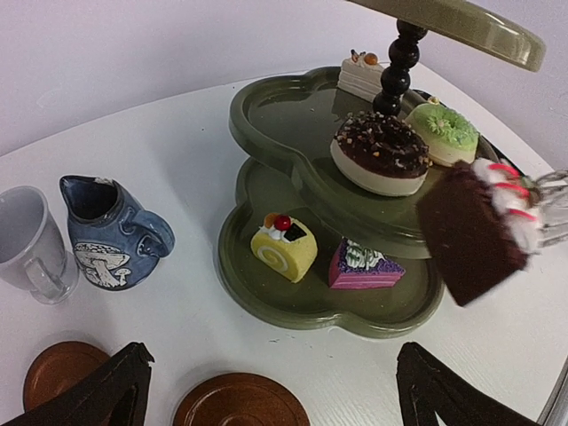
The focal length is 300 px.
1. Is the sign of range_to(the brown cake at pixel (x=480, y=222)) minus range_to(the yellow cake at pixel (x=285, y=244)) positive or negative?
negative
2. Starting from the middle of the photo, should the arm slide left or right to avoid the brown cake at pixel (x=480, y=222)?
left
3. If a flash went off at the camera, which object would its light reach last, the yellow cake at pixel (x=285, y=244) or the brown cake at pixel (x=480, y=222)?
the yellow cake
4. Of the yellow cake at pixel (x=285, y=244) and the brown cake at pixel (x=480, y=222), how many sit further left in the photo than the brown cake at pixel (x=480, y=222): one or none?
one
